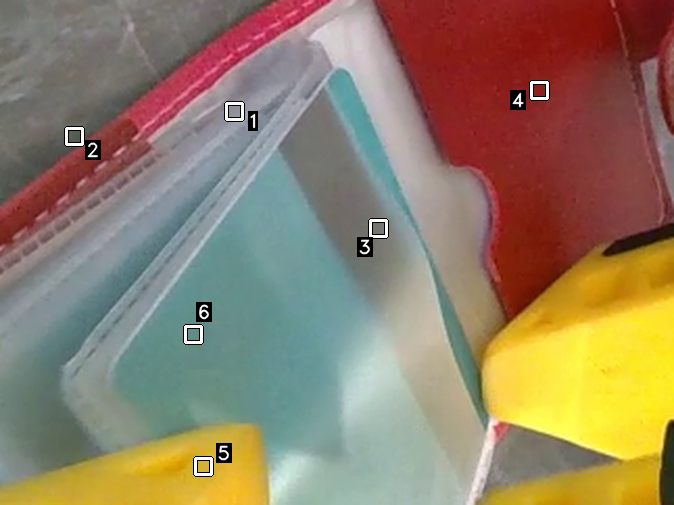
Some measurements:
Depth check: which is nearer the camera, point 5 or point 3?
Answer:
Point 5
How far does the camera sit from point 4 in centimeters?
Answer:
15.3cm
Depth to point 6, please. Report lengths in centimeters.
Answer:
10.8cm
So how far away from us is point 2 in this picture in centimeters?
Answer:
10.7cm
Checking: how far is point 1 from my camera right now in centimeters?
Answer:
11.3cm
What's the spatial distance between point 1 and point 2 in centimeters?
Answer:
2.0cm
